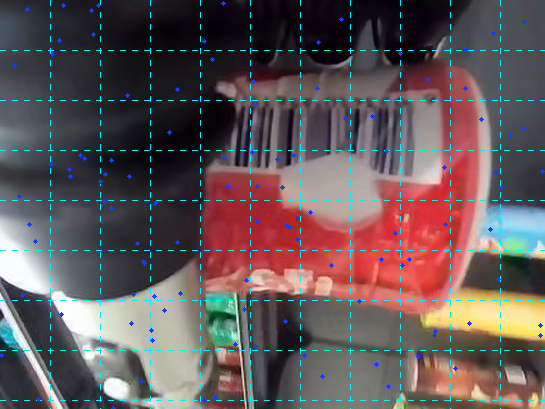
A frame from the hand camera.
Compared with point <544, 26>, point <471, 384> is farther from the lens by 3.8 in.
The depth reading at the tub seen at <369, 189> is 3.3 in.
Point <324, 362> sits 36.4 in from the camera.
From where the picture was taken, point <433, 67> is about 3.5 in away.
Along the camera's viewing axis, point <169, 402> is 3.2 in out.
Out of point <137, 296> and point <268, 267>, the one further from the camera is point <268, 267>.
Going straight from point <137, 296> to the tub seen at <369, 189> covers 2.0 in.
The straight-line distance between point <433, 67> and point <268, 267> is 2.3 in.
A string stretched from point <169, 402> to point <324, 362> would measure 36.3 in.
